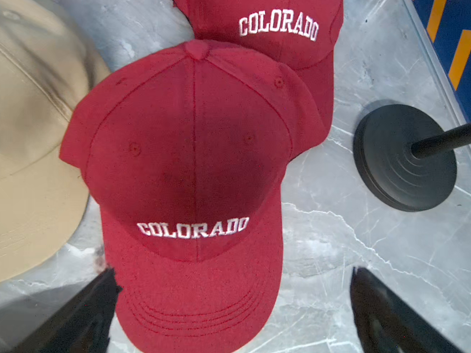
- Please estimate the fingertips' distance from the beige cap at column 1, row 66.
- ~21.5 cm.
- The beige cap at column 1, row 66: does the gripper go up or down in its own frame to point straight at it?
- Up.
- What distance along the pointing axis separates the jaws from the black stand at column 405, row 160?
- ~16.4 cm.
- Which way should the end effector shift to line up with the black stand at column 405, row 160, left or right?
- Right.
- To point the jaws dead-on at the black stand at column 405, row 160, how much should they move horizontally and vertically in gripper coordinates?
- Right: 18.2 cm; down: 4.1 cm.
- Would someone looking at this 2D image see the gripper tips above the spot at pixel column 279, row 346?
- Yes.
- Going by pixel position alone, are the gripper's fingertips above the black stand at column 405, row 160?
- No.
